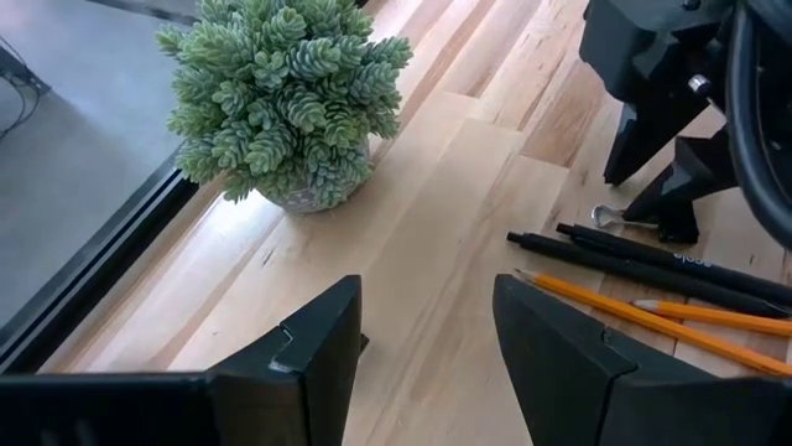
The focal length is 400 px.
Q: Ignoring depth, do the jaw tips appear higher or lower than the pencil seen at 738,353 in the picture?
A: Higher
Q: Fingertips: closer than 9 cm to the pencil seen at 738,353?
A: No
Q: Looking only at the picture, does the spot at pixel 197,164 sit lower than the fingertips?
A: No
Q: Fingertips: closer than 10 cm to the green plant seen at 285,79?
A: No
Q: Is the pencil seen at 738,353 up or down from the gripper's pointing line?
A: Down
